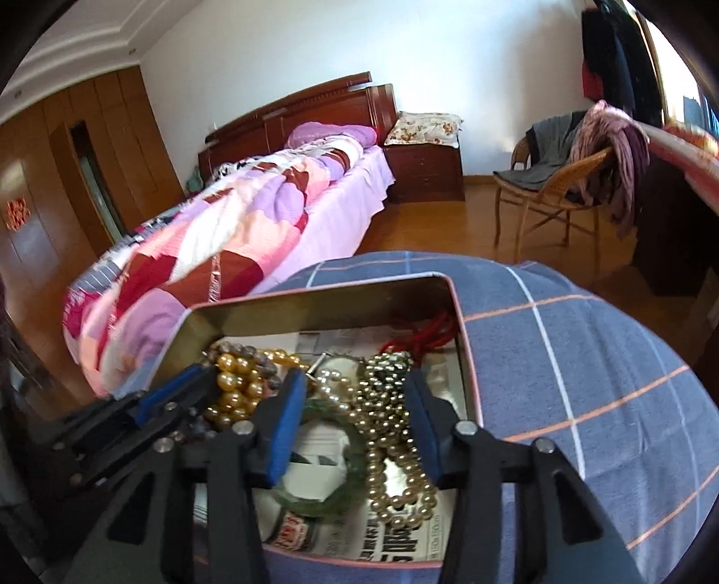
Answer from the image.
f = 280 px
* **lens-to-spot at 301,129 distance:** 1.7 m
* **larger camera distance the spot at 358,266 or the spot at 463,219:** the spot at 463,219
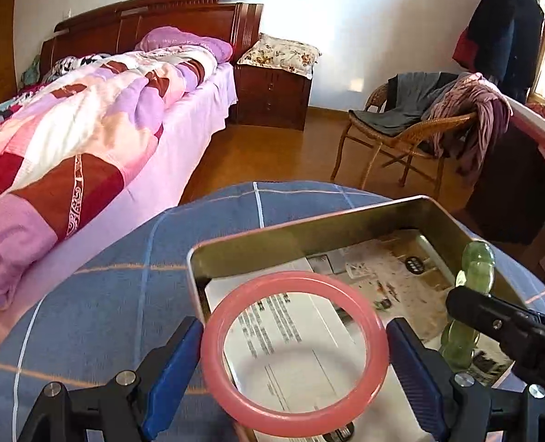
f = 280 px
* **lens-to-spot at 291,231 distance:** 0.2 m
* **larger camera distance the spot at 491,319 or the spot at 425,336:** the spot at 425,336
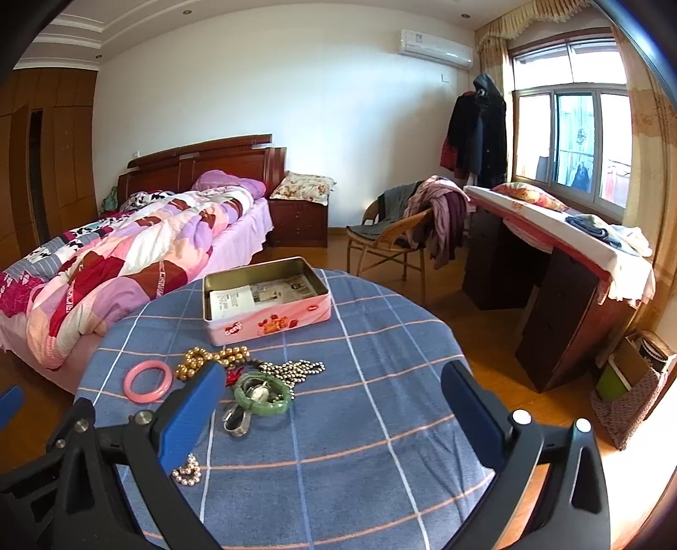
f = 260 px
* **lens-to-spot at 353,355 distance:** 0.3 m
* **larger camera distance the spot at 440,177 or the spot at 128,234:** the spot at 440,177
